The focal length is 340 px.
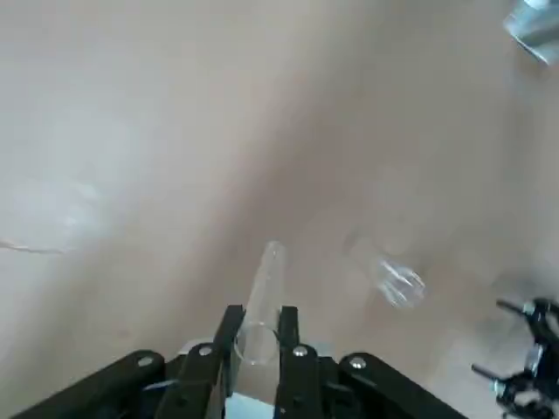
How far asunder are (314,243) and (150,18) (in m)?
0.343

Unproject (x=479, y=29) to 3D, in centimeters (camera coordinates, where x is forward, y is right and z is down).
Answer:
(43.1, 25.6, -23.8)

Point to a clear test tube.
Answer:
[261,292]

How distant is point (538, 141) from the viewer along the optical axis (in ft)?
1.547

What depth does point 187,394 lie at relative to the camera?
81mm

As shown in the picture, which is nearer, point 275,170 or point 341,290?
point 275,170

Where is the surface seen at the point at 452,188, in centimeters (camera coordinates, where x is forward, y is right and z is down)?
(47.4, 24.0, -3.7)

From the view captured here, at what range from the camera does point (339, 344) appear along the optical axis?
0.508m

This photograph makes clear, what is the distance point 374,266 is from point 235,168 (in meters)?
0.240

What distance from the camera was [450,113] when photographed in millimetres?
451

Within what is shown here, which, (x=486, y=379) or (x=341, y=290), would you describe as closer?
(x=341, y=290)

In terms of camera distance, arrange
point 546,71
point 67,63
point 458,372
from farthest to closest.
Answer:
point 458,372, point 546,71, point 67,63

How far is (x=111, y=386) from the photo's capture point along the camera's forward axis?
92mm

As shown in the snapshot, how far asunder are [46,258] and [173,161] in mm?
211

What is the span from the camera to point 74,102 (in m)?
0.402

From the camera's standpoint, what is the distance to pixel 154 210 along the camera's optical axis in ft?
1.439

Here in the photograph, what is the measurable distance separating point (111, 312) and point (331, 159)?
0.365 metres

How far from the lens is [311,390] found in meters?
0.083
